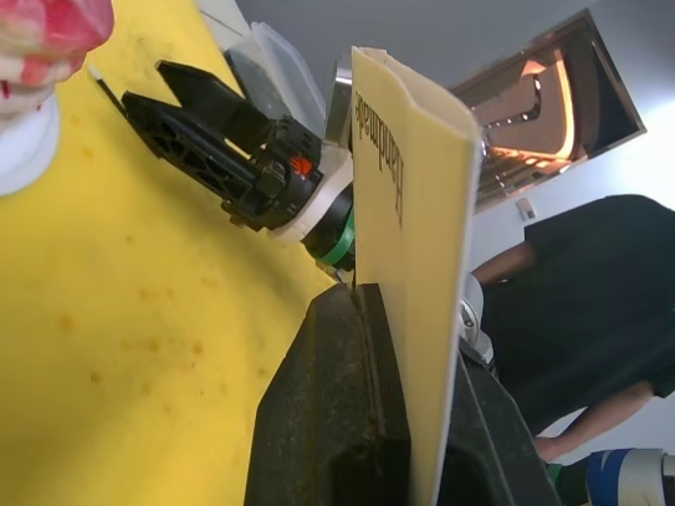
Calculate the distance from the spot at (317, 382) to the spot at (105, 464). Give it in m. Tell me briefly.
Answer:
Looks like 0.123 m.
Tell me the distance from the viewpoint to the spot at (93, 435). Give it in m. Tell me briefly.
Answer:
About 0.152 m.
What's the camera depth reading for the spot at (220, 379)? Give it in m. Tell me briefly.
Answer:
0.230 m from the camera.
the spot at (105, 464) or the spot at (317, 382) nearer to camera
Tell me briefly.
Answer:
The spot at (317, 382), I think.
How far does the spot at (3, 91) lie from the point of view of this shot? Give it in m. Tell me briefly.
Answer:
It's 0.139 m away.
